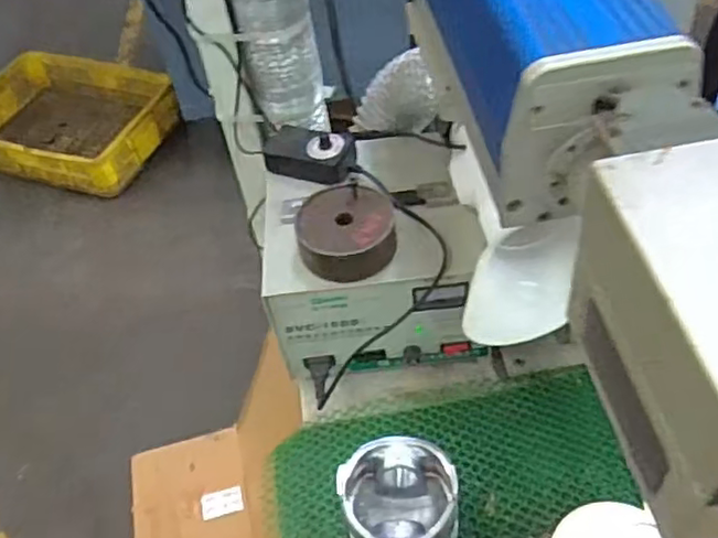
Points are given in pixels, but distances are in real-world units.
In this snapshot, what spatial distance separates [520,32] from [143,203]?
6.464ft

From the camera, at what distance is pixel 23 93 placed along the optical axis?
2484 millimetres

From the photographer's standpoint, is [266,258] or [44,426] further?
[44,426]

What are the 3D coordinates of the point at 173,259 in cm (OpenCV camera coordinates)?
(-54.9, -2.8, 211.5)

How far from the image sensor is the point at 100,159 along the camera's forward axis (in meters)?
2.13

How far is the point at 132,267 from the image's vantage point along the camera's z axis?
206.4cm

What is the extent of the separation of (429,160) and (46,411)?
4.482ft

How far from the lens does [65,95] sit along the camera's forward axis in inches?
96.66

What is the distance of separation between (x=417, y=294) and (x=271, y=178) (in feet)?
0.68

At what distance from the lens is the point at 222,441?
62.57 inches

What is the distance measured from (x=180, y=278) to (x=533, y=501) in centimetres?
162.8

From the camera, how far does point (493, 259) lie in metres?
0.59

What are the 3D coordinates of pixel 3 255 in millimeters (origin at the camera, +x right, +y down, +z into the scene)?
(-1025, -40, 2064)

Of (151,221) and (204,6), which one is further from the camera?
(151,221)

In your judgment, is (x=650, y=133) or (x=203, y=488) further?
(x=203, y=488)

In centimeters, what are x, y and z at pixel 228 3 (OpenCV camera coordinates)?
(-12.7, -25.8, 69.1)

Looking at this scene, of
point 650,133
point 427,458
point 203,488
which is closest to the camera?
point 650,133

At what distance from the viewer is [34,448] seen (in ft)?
5.48

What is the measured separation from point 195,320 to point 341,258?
1468 mm

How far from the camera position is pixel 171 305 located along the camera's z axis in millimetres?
2032

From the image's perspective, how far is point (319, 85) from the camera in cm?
80.2

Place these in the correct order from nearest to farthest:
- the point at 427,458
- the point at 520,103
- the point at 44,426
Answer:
1. the point at 520,103
2. the point at 427,458
3. the point at 44,426

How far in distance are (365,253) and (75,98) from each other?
2.15 meters
